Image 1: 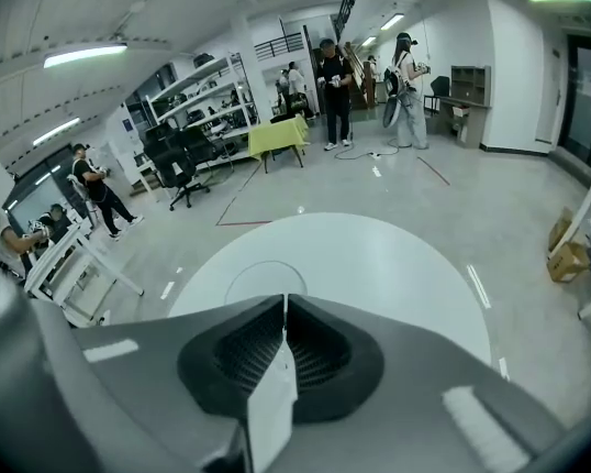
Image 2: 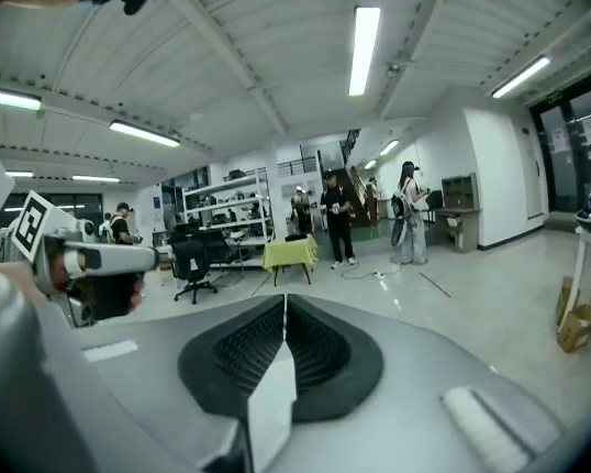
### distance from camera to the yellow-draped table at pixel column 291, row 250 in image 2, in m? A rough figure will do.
It's 2.5 m away.

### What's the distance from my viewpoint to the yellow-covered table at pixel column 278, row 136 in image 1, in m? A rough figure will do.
Approximately 2.0 m.

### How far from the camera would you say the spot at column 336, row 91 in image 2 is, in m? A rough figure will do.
About 2.2 m.

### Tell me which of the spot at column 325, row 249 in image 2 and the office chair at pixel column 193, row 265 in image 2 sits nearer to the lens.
It looks like the office chair at pixel column 193, row 265 in image 2 is nearer.

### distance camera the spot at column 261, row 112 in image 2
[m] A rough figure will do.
Somewhere near 2.6 m.

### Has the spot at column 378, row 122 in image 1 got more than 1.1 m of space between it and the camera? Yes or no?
yes

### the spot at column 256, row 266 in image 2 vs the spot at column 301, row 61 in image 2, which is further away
The spot at column 256, row 266 in image 2 is the more distant one.

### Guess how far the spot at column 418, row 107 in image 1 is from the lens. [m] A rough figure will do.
I'd estimate 1.7 m.

